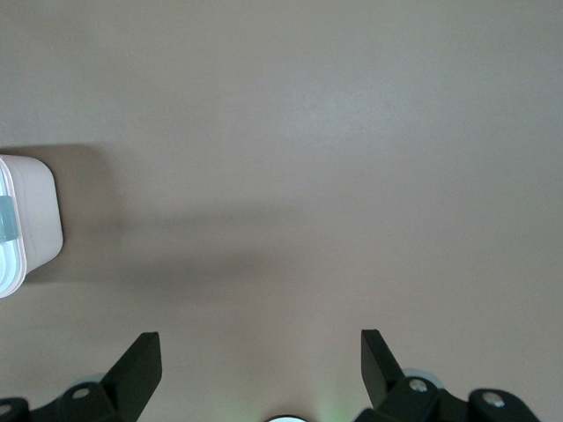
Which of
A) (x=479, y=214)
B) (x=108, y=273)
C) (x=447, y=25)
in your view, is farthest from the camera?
(x=108, y=273)

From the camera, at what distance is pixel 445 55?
574mm

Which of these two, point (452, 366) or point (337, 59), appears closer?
point (337, 59)

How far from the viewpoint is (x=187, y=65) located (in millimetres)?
590

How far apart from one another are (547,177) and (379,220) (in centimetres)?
30.9

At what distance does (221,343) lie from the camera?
2.229ft

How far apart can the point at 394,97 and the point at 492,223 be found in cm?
29.4

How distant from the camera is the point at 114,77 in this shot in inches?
23.53

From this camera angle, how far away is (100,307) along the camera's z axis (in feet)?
2.213

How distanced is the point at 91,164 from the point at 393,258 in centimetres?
58.7

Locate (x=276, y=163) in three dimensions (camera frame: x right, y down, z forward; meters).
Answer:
(-0.009, -0.085, 0.614)

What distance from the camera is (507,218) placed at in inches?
24.34

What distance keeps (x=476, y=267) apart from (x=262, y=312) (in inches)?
16.34

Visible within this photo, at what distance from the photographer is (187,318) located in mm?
672

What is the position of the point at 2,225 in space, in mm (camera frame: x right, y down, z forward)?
(-399, 21, 485)

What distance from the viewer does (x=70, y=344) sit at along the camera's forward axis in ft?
2.268

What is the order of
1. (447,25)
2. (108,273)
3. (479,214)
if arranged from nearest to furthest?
(447,25) → (479,214) → (108,273)

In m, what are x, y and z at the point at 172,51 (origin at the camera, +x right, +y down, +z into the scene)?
(-0.188, -0.275, 0.587)

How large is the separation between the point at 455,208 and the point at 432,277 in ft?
0.452

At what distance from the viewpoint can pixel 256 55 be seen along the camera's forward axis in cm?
58.4

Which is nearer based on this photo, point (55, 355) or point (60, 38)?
point (60, 38)

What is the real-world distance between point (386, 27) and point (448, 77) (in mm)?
137
